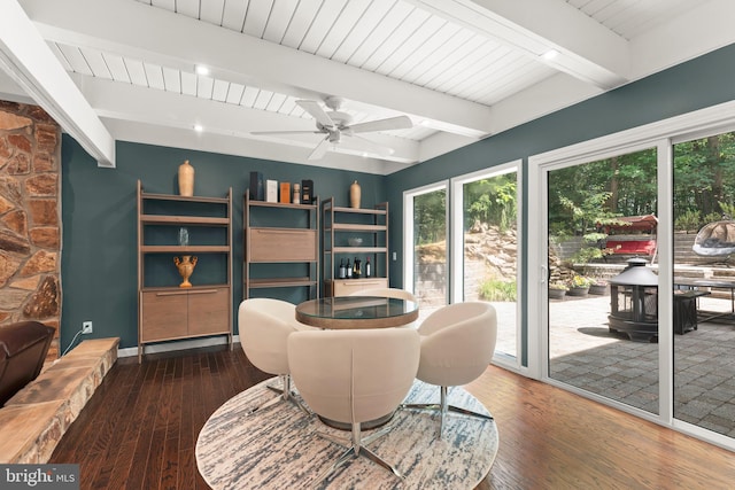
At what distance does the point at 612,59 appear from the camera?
244cm

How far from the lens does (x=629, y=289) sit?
109 inches

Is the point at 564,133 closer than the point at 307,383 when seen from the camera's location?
No

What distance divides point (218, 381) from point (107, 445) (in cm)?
109

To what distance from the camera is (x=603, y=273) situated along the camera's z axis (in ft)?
9.69

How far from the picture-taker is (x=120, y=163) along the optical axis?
4.04m

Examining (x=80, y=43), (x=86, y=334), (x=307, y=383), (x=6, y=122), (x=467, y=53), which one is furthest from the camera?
(x=86, y=334)

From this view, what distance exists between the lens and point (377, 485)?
175 centimetres

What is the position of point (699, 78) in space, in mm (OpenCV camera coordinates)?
(2149, -1076, 2244)

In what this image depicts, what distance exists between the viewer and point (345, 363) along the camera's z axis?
170cm

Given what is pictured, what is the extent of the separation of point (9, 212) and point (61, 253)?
0.59 metres

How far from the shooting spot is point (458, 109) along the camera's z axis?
354 cm

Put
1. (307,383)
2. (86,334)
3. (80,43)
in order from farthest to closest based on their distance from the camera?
(86,334) → (80,43) → (307,383)

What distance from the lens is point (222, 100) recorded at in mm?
3533

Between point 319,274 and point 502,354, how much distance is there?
2.68m

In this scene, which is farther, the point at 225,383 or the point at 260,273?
the point at 260,273

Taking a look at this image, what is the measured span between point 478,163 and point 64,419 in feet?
13.8

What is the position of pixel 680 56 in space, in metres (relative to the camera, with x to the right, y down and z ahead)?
(2.08, -1.25, 2.31)

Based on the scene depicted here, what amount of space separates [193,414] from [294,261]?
2352 mm

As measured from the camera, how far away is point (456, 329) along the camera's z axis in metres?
2.09

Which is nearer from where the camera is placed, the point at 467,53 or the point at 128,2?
the point at 128,2

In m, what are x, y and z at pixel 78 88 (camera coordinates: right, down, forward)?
(-2.45, -1.32, 2.94)

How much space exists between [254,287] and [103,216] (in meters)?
1.84
